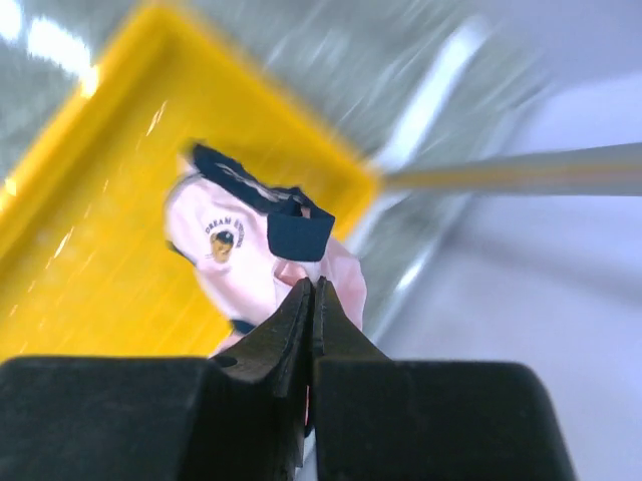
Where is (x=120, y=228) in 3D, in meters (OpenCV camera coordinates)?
(-0.195, -0.009, 0.368)

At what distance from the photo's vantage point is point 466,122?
0.458 meters

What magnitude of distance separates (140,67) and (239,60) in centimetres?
9.2

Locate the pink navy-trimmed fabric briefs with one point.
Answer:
[252, 280]

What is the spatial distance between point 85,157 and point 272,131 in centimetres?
17.0

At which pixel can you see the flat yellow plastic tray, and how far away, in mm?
[91,252], 364 mm

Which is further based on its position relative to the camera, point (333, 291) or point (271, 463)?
point (333, 291)

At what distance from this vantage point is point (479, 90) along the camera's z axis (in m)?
0.455

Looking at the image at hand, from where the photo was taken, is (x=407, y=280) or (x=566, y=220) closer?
(x=566, y=220)

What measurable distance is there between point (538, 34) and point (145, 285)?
0.501 meters

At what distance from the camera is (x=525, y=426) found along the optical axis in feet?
0.099

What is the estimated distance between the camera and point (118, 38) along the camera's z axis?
0.294 m

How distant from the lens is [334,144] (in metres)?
0.354

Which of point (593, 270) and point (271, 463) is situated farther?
point (593, 270)

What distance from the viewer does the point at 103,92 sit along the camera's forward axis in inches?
12.24

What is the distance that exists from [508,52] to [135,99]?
16.01 inches

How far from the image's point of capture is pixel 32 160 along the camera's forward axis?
0.949 ft

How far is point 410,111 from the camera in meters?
0.432

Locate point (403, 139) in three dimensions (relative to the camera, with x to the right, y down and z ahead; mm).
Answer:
(83, -109, 437)
